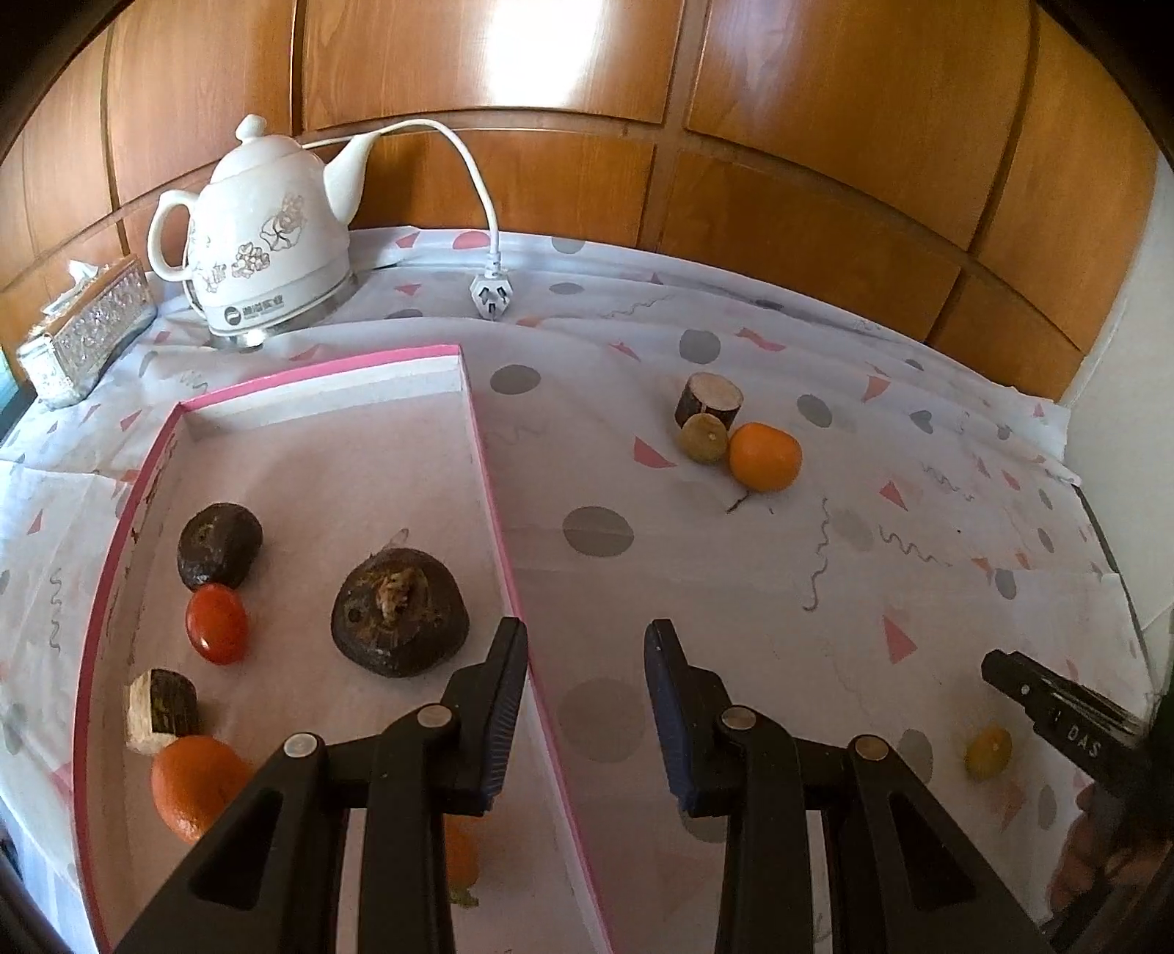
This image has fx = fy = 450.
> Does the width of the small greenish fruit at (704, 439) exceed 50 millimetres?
No
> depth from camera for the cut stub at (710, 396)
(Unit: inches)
9.6 inches
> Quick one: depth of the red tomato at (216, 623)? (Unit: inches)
4.6 inches
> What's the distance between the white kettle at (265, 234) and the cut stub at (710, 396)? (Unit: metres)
0.335 metres
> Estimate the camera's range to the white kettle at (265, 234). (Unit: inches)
8.7 inches
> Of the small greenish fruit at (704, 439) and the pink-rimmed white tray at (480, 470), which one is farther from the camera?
The small greenish fruit
